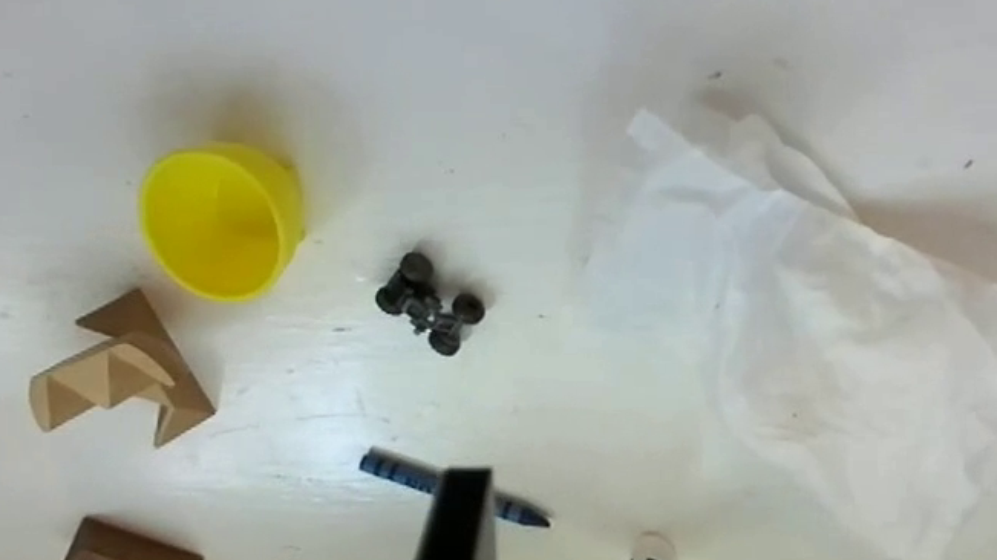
If only the left half of the picture were kept, would the crumpled white tissue be cropped out?
[a] no
[b] yes
Answer: b
Splitting the photo down the middle, which half would be safe to throw away if the crumpled white tissue is needed, right or left?
[a] right
[b] left
Answer: b
In the picture, if the yellow cup slid a little to the left, would the sideways gap between the yellow cup and the dark blue crayon widen?
[a] no
[b] yes
Answer: b
Suppose the image is rotated so its left edge becomes the top edge. Would the yellow cup be below or above the dark blue crayon?
[a] below
[b] above
Answer: b
